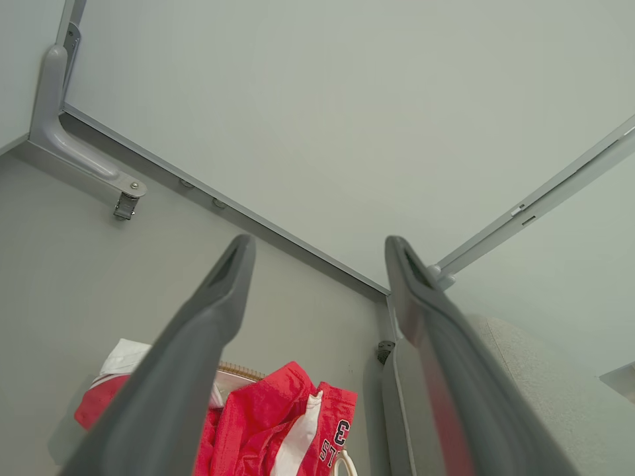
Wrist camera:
camera to the spot at (630,324) distance pls
Report lengths in millimeters. Roughly is fine. Answer in a sentence.
=> The photo places the spot at (630,324) at a depth of 1083mm.
Can you tell how far the spot at (559,281) is from the camera? Report lengths in millimeters. Roughly is fine. Answer in a sentence.
=> Relative to the camera, the spot at (559,281) sits at a depth of 951mm.
how far away is the spot at (2,441) from the camera in this shot
Report lengths in millimeters. Roughly is fine. Tell me briefly.
=> The depth of the spot at (2,441) is 360mm.
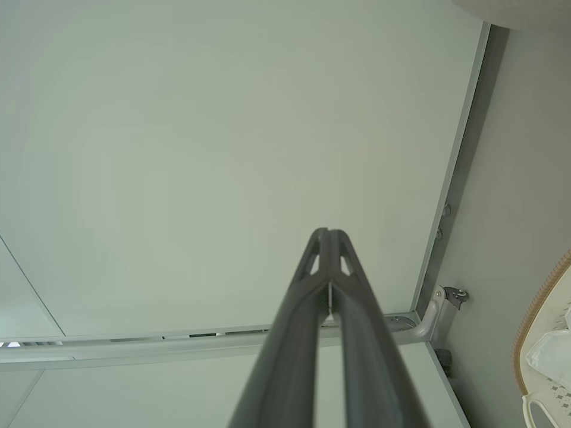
camera to the spot at (564,171) distance pls
Report lengths in millimeters. Roughly is fine. Answer in a sentence.
=> The photo places the spot at (564,171) at a depth of 465mm.
Can you tell how far the spot at (218,154) is from the camera? Report lengths in millimeters. Roughly is fine. Answer in a sentence.
=> Relative to the camera, the spot at (218,154) sits at a depth of 718mm.
how far away is the spot at (185,161) from the camera in this shot
Report lengths in millimeters. Roughly is fine. Tell me briefly.
=> The depth of the spot at (185,161) is 726mm.
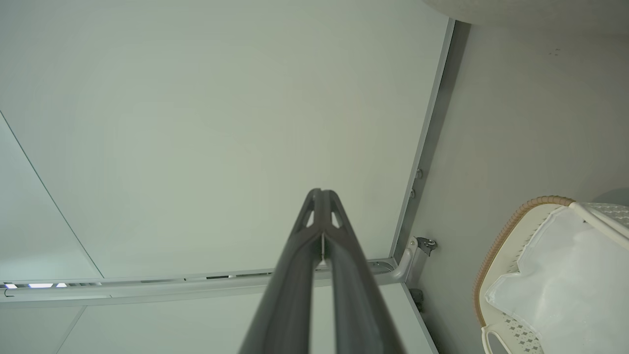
camera to the spot at (541,147) distance pls
Report lengths in millimeters. Roughly is fine. Answer in a sentence.
=> The photo places the spot at (541,147) at a depth of 467mm.
Can you tell how far the spot at (138,316) is from the camera? Report lengths in millimeters. Roughly is fine. Answer in a sentence.
=> Relative to the camera, the spot at (138,316) sits at a depth of 796mm.
how far away is the spot at (194,316) from the camera in this shot
Report lengths in millimeters. Roughly is fine. Tell me briefly.
=> The depth of the spot at (194,316) is 810mm.
